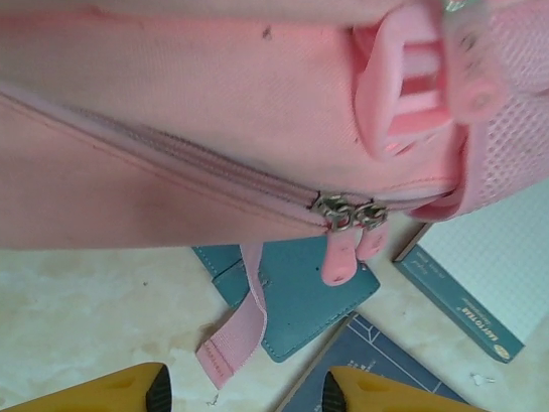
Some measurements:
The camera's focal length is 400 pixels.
Q1. If you want to line up with the teal case seen at (306,297), is it a left or a right move?
A) left
B) right
A1. B)

Q2. fingertips—the white notebook seen at (503,267) distance?
A) 13.6 inches
B) 8.8 inches
A2. B)

Q3. Is the pointing axis of your fingers within 2 inches of the pink strap seen at (236,332)?
A) No
B) Yes
A3. A)

Q4. Robot self-check: advance 10 inches in gripper direction; still short of the pink strap seen at (236,332)?
A) No
B) Yes
A4. A)

Q5. how far do I still have to push forward to be even with the teal case seen at (306,297)
A) 4.9 inches
B) 10.2 inches
A5. A)

